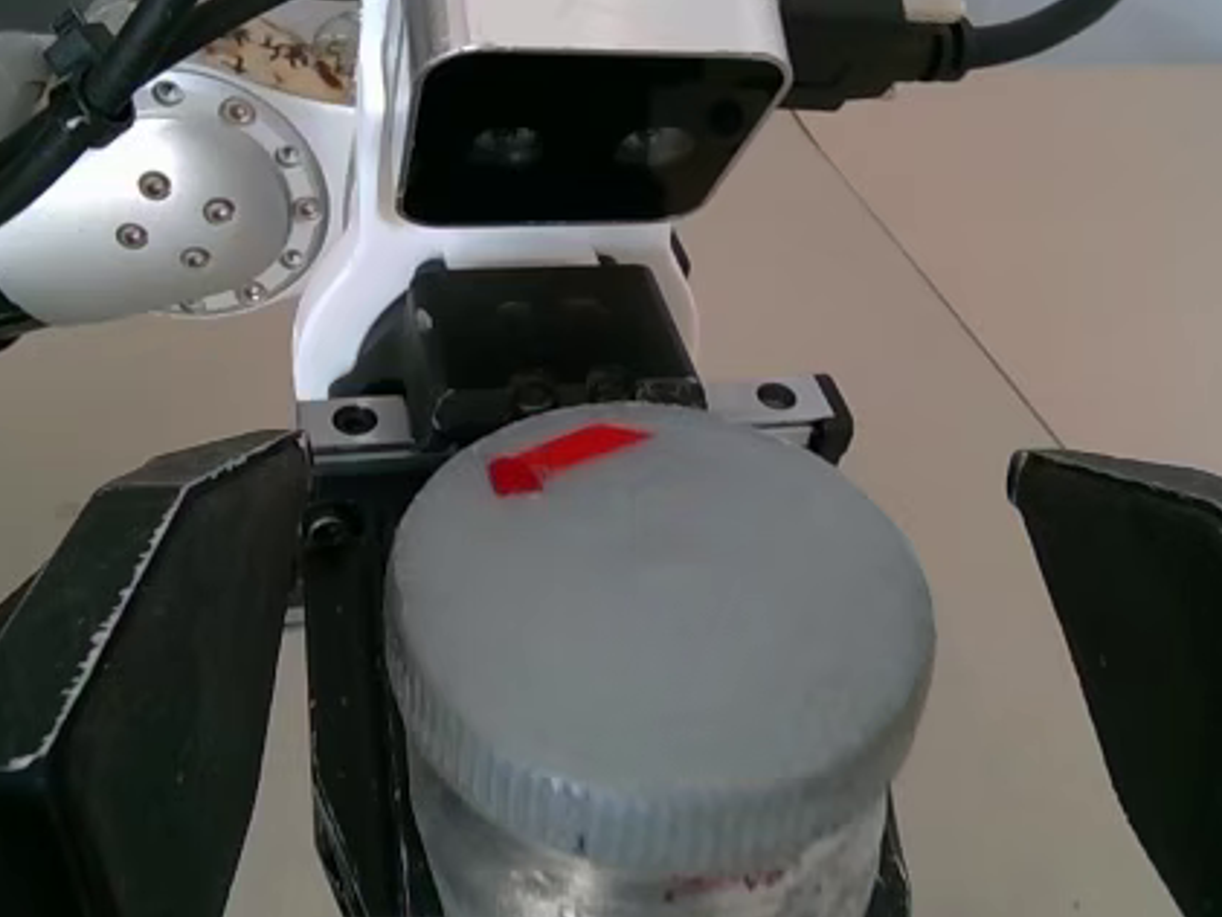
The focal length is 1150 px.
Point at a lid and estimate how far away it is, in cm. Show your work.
Pixel: (660, 625)
Endpoints: (390, 636), (933, 636)
Apparent size = 933 - 390 = 543 px
True size ≈ 4.4 cm
Distance from the camera = focal length · true size / apparent size = 1150 · 4.4 / 543 = 9.3 cm
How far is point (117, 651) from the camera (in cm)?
6.3
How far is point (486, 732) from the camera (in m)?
0.083
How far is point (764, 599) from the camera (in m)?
0.094
